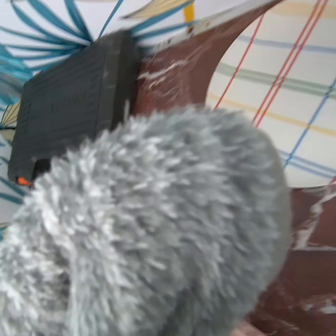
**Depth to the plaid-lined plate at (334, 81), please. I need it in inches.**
15.5 in

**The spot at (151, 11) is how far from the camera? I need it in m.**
0.523 m

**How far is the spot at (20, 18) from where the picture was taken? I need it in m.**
0.525 m

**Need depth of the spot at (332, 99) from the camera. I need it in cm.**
39.0 cm

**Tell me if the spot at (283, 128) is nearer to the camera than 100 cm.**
yes

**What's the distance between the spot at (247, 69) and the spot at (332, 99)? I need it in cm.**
12.0 cm

